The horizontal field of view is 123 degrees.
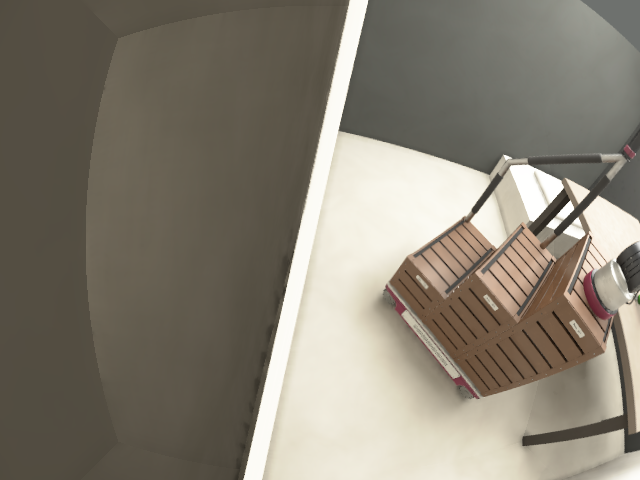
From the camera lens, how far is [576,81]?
1.481 metres

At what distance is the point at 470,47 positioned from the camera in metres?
1.600

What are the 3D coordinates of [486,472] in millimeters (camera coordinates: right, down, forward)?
(853, 1191, 1030)

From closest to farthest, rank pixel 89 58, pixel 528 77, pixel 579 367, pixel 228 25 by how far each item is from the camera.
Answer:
pixel 89 58
pixel 228 25
pixel 579 367
pixel 528 77

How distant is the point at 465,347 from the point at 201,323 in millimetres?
1191

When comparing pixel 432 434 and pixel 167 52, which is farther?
pixel 432 434

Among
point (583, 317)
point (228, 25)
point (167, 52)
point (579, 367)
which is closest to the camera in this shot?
point (167, 52)

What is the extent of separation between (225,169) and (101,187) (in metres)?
0.177

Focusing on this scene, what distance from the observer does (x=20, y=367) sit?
0.215 ft

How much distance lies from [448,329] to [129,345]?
4.229 feet

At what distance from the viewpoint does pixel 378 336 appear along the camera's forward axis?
143.2 centimetres

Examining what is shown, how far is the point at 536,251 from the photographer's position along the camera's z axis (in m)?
1.083

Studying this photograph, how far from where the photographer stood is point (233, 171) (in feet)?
1.010

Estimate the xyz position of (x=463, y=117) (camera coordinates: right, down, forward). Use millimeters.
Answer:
(1149, -980, 2063)

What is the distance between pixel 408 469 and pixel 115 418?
1415 mm

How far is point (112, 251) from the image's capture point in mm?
129

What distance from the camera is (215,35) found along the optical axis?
17.0 centimetres

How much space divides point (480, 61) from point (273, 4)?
2113 millimetres

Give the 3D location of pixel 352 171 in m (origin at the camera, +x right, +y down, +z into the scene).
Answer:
(0.236, -0.498, 2.123)

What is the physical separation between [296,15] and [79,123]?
0.410 meters

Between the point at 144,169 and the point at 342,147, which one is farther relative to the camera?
the point at 342,147

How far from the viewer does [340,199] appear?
1.939 m

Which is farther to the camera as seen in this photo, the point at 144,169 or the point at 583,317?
the point at 583,317
